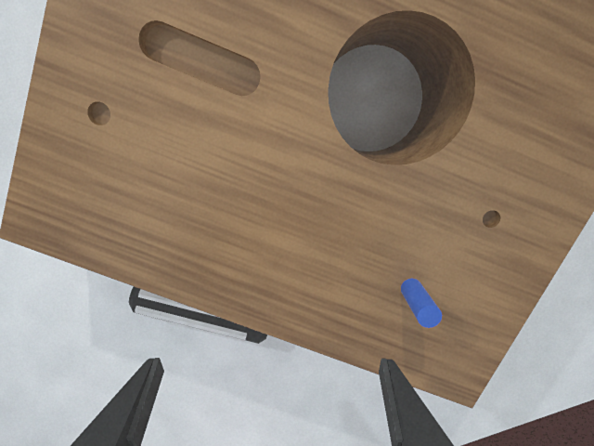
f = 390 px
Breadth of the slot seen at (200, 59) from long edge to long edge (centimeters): 1.2
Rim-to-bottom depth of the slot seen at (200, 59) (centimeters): 0.6
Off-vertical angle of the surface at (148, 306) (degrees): 81
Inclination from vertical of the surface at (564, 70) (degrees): 90
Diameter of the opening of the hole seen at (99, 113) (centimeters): 0.8
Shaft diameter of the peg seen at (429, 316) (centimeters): 0.8
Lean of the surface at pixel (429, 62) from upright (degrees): 0
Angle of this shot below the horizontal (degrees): 75
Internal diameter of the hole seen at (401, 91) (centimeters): 4.7
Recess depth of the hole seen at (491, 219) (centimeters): 0.3
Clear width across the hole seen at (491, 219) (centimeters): 0.6
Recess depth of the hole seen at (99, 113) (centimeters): 0.3
